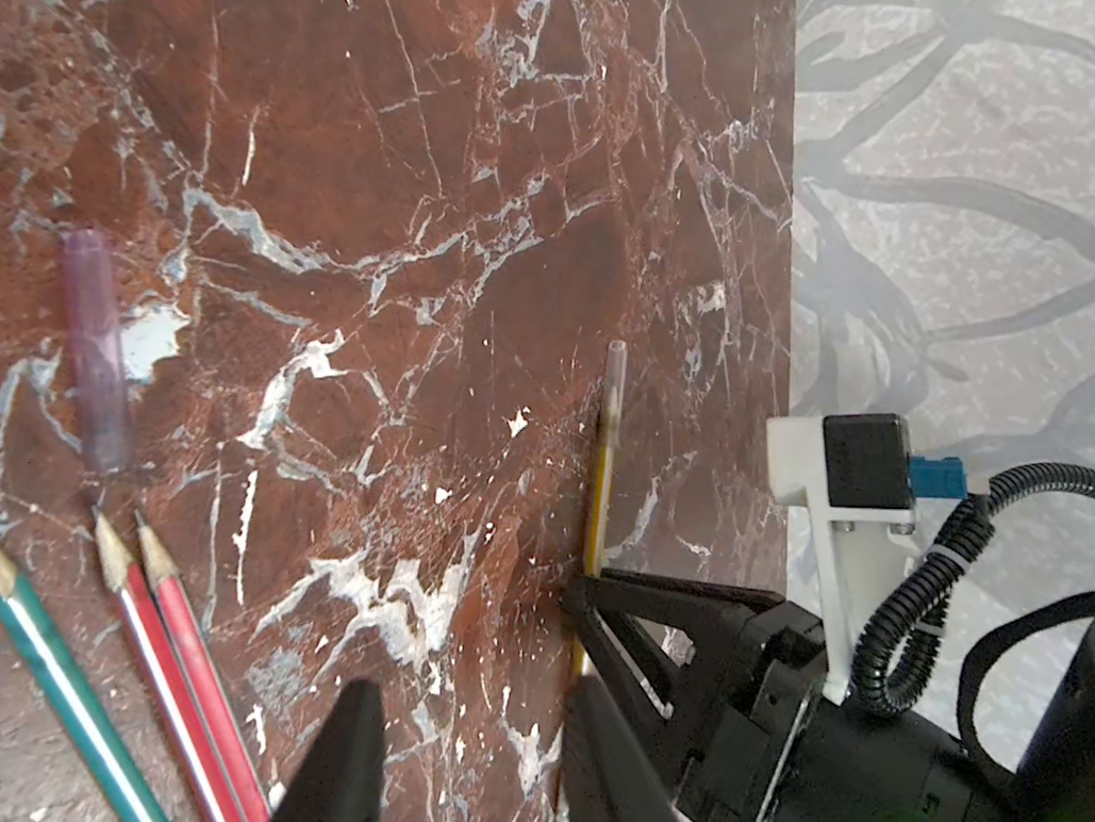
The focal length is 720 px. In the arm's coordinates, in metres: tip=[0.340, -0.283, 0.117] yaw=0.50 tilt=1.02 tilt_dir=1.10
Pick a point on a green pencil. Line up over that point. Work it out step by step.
Green pencil: at (12, 598)
Going straight down, the gripper lands at: (103, 570)
Offset right in the image ≈ -0.017 m
Offset up in the image ≈ -0.001 m
Image right, in the arm's axes = (cos(yaw), sin(yaw)) = (cos(0.50), sin(0.50)) = (0.878, 0.479)
Image up, in the arm's axes = (-sin(yaw), cos(yaw)) = (-0.479, 0.878)
Move = offset right × image right + offset up × image up = -0.017 × (0.878, 0.479) + (-0.001) × (-0.479, 0.878) = (-0.014, -0.009) m
Goal = tip + move = (0.340, -0.283) + (-0.014, -0.009) = (0.326, -0.292) m
Length of the move = √((-0.014)² + (-0.009)²) = 0.017 m
Lined up already (within 0.02 m)? 0.017 < 0.02, so yes
